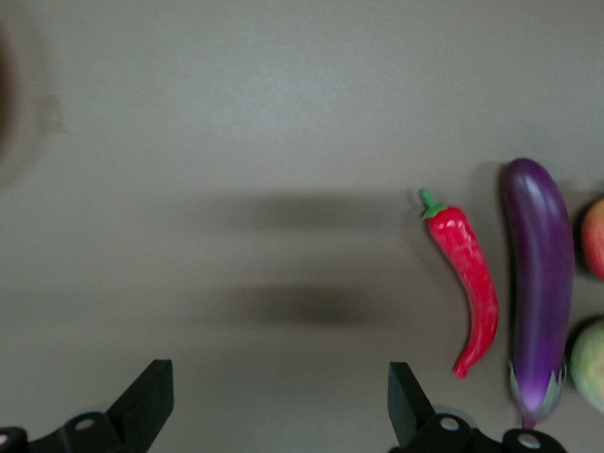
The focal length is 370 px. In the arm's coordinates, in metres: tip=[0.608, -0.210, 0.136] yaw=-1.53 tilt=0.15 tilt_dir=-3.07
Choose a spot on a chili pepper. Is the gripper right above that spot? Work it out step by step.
Chili pepper: at (449, 226)
Where the gripper would land: (291, 262)
Gap right in the picture: about 0.126 m
Gap up in the picture: about 0.032 m
Picture right, in the arm's axes = (cos(yaw), sin(yaw)) = (cos(-1.53), sin(-1.53)) = (0.041, -0.999)
Picture up, in the arm's axes = (-sin(yaw), cos(yaw)) = (0.999, 0.041)
Move = gap right * picture right + gap up * picture up = 0.126 * (0.041, -0.999) + 0.032 * (0.999, 0.041) = (0.037, -0.125) m
New position = tip + move = (0.608, -0.210) + (0.037, -0.125) = (0.645, -0.335) m
Length of the move = sqrt(0.037^2 + (-0.125)^2) = 0.130 m
Lined up (within 0.02 m)? 0.130 >= 0.02, so no
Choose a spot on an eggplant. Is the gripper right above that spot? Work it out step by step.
Eggplant: at (538, 214)
Where the gripper would land: (291, 262)
Gap right in the picture: about 0.185 m
Gap up in the picture: about 0.043 m
Picture right, in the arm's axes = (cos(yaw), sin(yaw)) = (cos(-1.53), sin(-1.53)) = (0.041, -0.999)
Picture up, in the arm's axes = (-sin(yaw), cos(yaw)) = (0.999, 0.041)
Move = gap right * picture right + gap up * picture up = 0.185 * (0.041, -0.999) + 0.043 * (0.999, 0.041) = (0.051, -0.183) m
New position = tip + move = (0.608, -0.210) + (0.051, -0.183) = (0.659, -0.393) m
Length of the move = sqrt(0.051^2 + (-0.183)^2) = 0.190 m
Lined up (within 0.02 m)? 0.190 >= 0.02, so no
